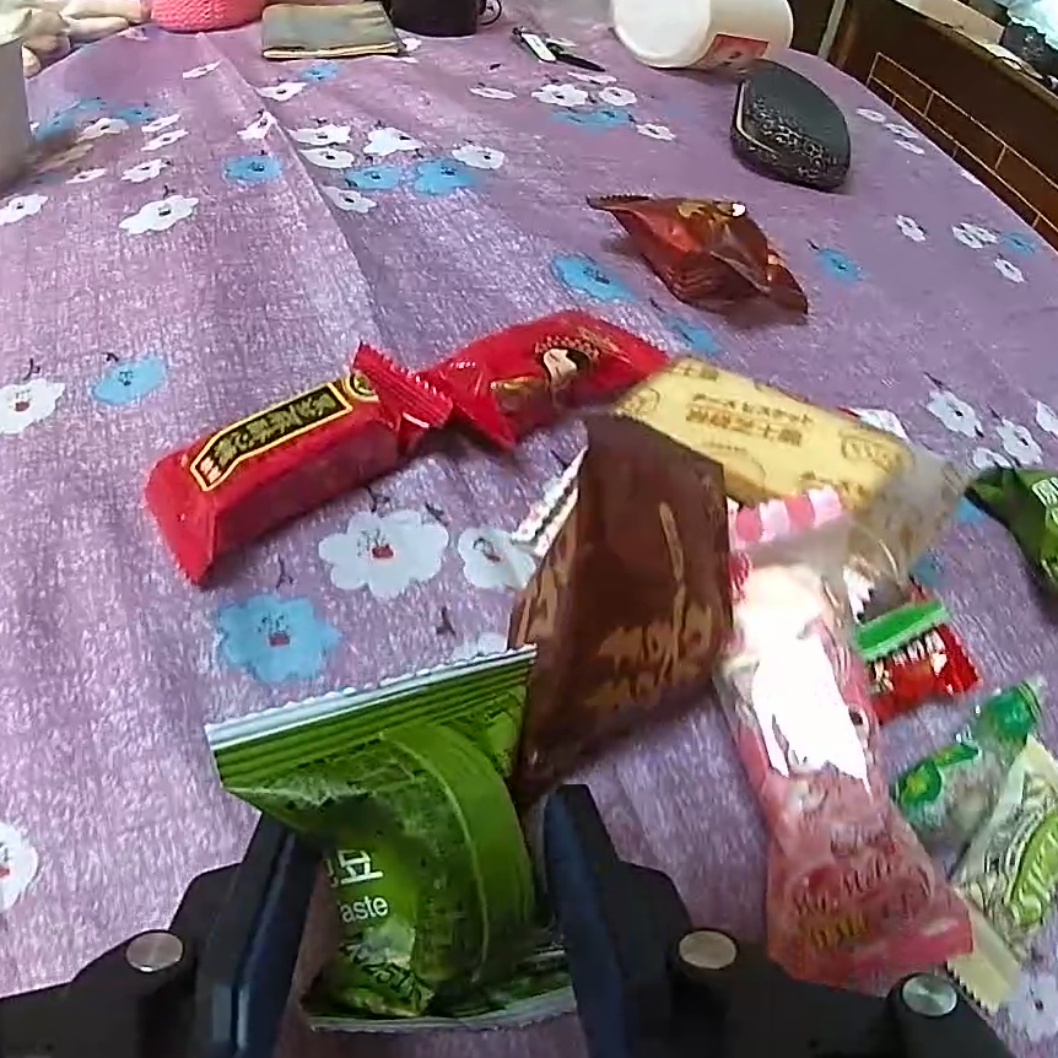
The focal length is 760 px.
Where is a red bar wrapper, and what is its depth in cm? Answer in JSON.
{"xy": [282, 460], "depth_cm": 15.6}
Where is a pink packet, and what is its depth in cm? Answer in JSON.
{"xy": [862, 910], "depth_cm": 10.9}
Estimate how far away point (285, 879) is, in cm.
9.5
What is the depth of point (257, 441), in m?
0.157
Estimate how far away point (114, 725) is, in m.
0.136
